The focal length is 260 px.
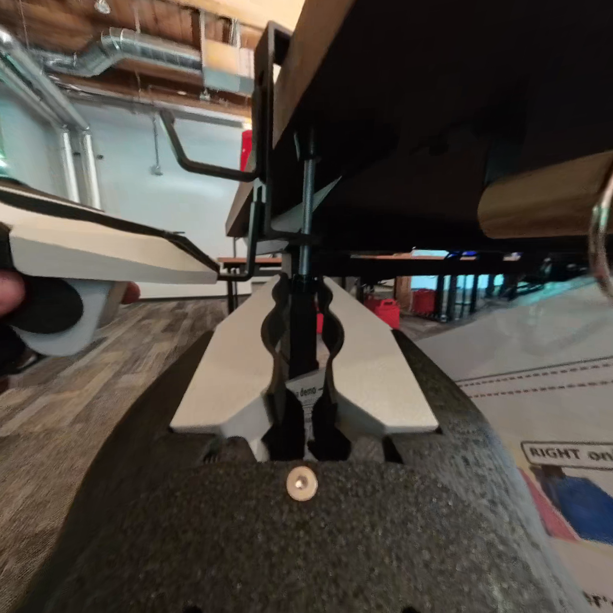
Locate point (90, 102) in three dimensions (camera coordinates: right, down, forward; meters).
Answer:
(-2.898, -2.739, 3.455)

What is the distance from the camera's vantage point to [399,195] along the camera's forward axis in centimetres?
22.3

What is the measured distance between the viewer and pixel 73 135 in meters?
3.583

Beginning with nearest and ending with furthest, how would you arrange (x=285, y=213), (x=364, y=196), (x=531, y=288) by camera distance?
(x=364, y=196) → (x=285, y=213) → (x=531, y=288)

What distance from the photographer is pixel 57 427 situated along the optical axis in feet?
3.459

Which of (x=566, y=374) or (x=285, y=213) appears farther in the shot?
(x=285, y=213)

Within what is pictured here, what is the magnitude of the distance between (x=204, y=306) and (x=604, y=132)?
4.194 metres

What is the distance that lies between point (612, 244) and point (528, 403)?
0.396 metres

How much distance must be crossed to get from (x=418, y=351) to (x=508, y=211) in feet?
0.229

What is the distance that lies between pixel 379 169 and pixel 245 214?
23.6 cm

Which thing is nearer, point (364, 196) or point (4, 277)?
point (4, 277)

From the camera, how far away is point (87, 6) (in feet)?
8.379

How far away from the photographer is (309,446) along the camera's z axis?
13.4cm

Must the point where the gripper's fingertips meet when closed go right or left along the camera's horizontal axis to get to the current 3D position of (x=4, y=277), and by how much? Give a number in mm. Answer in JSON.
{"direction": "left", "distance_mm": 96}

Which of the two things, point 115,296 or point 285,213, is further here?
point 285,213

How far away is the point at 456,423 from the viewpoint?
0.210ft

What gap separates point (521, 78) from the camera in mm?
95

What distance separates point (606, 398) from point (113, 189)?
5.191 metres

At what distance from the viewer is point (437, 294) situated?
2.962 meters

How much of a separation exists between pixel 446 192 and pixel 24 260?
0.257 meters

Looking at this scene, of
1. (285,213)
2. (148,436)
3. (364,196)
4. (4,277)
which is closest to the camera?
(148,436)

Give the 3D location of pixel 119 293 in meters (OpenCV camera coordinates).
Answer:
(-0.088, -0.006, 0.122)

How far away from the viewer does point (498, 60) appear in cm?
8.7

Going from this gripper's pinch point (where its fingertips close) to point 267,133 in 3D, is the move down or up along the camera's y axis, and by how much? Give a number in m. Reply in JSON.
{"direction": "up", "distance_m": 0.064}

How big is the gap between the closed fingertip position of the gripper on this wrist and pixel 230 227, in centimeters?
41.4

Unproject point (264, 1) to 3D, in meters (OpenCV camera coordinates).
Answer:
(-0.417, -3.035, 2.556)

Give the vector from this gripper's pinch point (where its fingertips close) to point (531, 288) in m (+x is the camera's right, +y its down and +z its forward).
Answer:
(3.107, -0.229, 3.395)
